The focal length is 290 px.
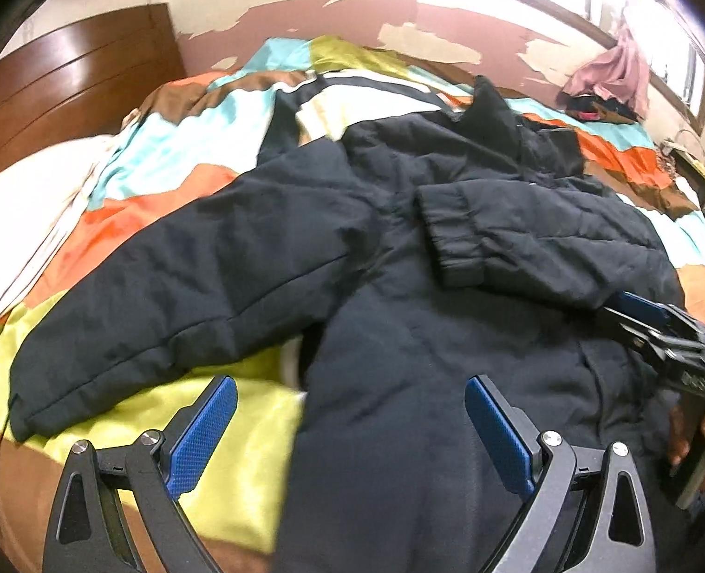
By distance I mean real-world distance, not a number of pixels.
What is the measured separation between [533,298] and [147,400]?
12.37 inches

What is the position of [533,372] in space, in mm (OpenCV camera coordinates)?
(137, 63, 177)

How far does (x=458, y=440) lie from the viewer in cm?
14.4

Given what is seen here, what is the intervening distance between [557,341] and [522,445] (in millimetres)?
172

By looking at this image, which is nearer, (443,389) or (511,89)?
(443,389)

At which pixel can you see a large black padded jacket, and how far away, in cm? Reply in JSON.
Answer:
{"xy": [393, 355], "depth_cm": 18.5}

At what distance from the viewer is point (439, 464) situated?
129 mm

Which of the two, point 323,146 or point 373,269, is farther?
point 323,146

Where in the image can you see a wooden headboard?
[68, 86]

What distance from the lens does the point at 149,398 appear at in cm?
15.9

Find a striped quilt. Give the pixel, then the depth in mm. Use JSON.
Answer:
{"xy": [170, 137], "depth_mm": 364}

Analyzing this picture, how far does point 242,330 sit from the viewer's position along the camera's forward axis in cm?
17.9

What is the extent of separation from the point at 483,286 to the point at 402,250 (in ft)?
0.236

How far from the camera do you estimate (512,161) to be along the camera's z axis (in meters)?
0.289

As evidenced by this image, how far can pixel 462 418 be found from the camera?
15.8 centimetres

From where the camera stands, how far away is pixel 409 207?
245mm

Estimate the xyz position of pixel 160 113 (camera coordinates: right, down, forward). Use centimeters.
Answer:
(-36.0, -33.3, 37.2)

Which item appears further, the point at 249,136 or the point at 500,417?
the point at 249,136

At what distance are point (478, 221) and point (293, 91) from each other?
0.366 meters

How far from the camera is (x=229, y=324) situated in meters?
0.181
